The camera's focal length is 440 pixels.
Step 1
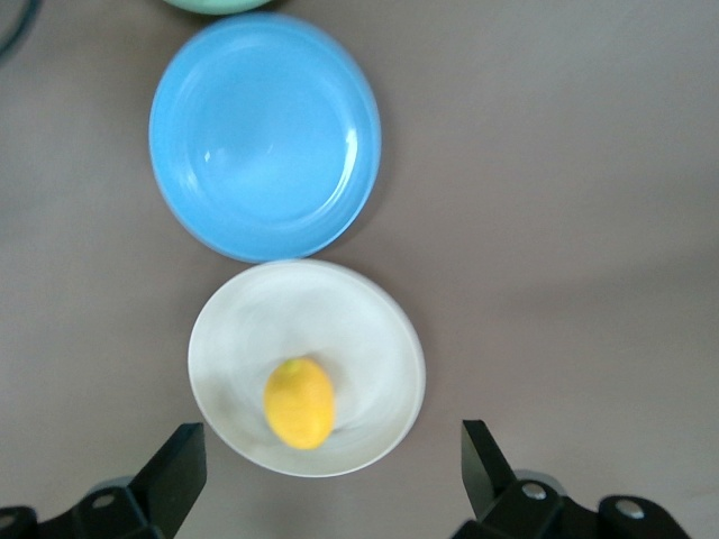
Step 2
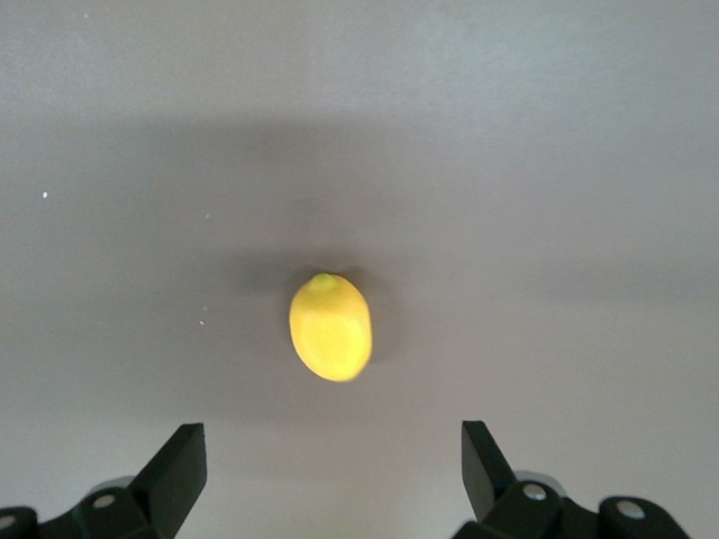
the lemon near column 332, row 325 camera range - 31.8 cm
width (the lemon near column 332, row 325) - 6.3 cm
